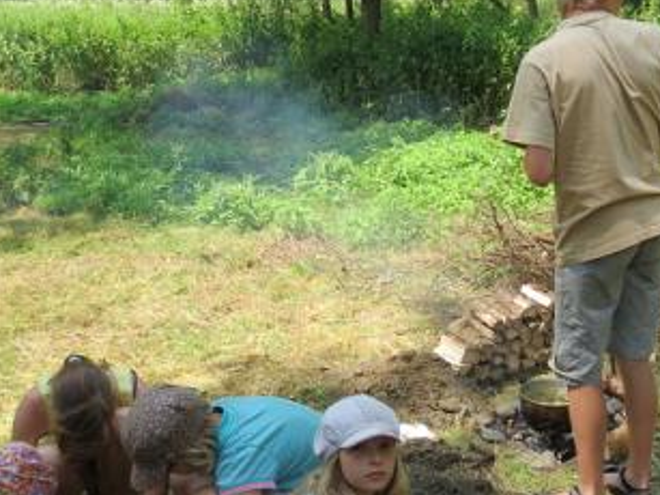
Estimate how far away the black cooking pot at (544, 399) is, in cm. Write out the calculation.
Edges: (545, 374), (546, 431)
True size ~ 25.8 cm
Size in the image = sqrt((546 - 545)**2 + (431 - 374)**2) = 57 px
Focal length ~ 890 px
Distance from the camera = focal length * true size / size in the image = 890 * 25.8 / 57 = 402.8 cm
